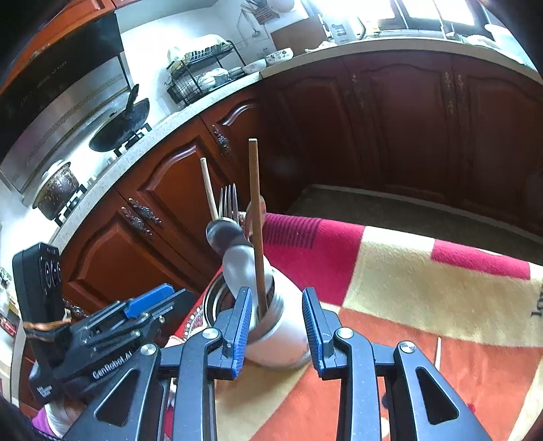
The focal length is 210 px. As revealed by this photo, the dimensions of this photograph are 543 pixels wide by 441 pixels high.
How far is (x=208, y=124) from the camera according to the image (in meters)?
0.68

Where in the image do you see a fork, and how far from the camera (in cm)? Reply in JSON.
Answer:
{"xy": [229, 200], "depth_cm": 20.1}

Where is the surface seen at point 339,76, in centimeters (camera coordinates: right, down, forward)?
(25.5, -63.3, 58.9)

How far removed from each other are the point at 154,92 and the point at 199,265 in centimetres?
106.0

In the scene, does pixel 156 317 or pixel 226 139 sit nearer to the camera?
pixel 156 317

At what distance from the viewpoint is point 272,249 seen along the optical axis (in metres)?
0.35

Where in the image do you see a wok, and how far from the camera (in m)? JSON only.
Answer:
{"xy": [122, 129], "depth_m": 0.571}

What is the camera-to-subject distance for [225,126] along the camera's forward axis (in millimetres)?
738

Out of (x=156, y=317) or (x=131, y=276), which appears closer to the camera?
(x=156, y=317)

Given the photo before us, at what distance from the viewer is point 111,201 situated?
0.50 meters

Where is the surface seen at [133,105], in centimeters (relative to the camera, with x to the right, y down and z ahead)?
(-52.2, -50.9, 52.7)

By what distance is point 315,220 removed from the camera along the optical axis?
30.8 centimetres

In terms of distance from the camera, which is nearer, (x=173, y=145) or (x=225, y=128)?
(x=173, y=145)

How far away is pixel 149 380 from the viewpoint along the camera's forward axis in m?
0.05

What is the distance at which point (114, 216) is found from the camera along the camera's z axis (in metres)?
0.53

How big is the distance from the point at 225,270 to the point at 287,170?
3.211 ft

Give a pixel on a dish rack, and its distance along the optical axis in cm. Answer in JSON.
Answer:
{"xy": [204, 75], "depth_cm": 87.0}

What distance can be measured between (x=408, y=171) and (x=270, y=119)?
0.69 m

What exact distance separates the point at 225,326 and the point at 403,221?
993mm

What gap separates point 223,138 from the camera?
74.8 centimetres
